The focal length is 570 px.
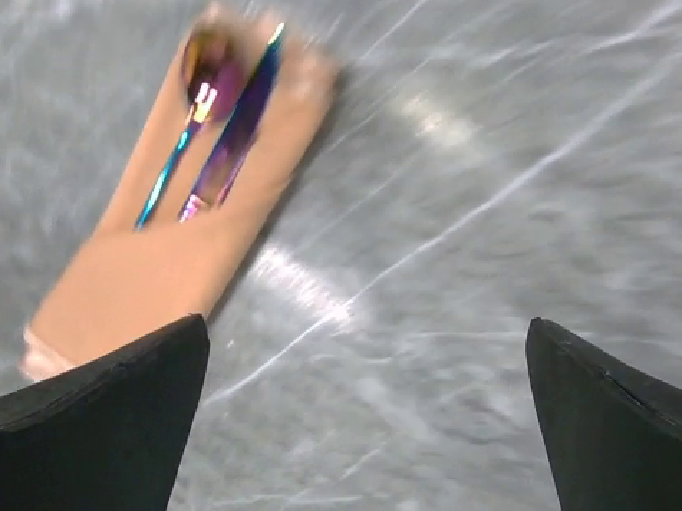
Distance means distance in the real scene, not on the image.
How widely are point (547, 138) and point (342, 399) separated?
17.7 cm

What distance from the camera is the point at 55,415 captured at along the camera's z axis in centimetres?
8.7

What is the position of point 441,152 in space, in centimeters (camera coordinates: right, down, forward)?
(5.3, -5.4, 29.3)

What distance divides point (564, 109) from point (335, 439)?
0.215 meters

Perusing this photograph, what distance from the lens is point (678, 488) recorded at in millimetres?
70

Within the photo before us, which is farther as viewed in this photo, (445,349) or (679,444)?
(445,349)

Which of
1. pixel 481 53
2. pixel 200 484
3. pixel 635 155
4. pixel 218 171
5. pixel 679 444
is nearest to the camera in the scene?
pixel 679 444

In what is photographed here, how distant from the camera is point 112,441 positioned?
0.104 m

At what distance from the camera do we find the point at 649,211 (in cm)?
26.2

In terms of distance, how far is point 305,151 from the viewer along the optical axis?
31.6cm

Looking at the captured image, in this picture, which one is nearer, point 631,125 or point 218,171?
point 631,125

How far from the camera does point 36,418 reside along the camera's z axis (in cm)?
8.5

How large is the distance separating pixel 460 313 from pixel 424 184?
0.071m

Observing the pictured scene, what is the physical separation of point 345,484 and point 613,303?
17.6 cm

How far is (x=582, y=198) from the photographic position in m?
0.272

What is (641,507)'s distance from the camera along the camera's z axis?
81 mm

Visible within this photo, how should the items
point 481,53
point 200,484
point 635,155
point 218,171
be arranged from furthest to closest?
point 200,484 → point 218,171 → point 481,53 → point 635,155

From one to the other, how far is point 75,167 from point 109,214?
0.172ft

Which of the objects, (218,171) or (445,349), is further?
(218,171)

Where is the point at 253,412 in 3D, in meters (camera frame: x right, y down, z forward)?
(-0.051, 0.092, 0.333)

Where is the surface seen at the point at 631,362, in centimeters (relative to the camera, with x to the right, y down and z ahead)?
(14.3, 5.3, 26.7)

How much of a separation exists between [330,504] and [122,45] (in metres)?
0.299

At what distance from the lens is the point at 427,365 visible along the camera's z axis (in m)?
0.299
